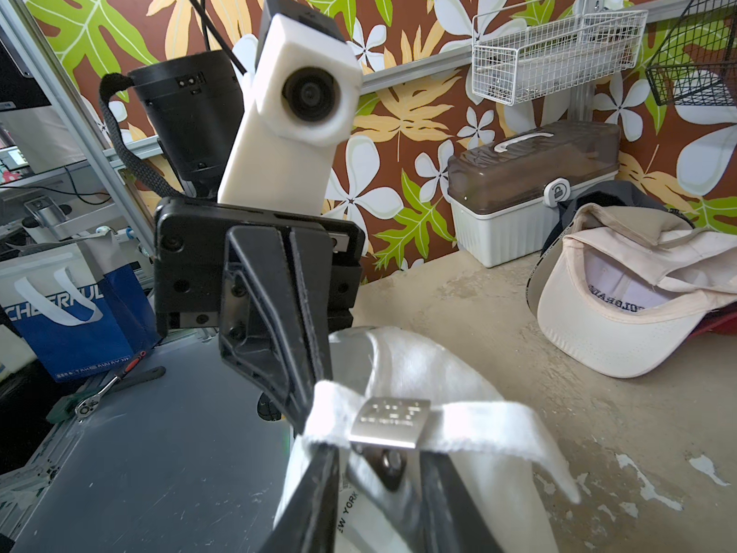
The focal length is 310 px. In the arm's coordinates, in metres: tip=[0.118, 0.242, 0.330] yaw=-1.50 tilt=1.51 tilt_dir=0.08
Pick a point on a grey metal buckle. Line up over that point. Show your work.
Grey metal buckle: pixel (392, 419)
Going straight down, the gripper lands at: (378, 452)
Offset right in the picture ≈ 0.008 m
Offset up in the picture ≈ -0.002 m
Picture right, in the arm's axes = (cos(yaw), sin(yaw)) = (cos(-1.50), sin(-1.50)) = (0.071, -0.997)
Picture up, in the arm's axes = (-sin(yaw), cos(yaw)) = (0.997, 0.071)
Move = offset right × picture right + offset up × picture up = 0.008 × (0.071, -0.997) + (-0.002) × (0.997, 0.071) = (-0.001, -0.008) m
Goal = tip + move = (0.118, 0.242) + (-0.001, -0.008) = (0.117, 0.234) m
Distance to move = √((-0.001)² + (-0.008)²) = 0.008 m
Lined up already (within 0.02 m)? 0.008 < 0.02, so yes
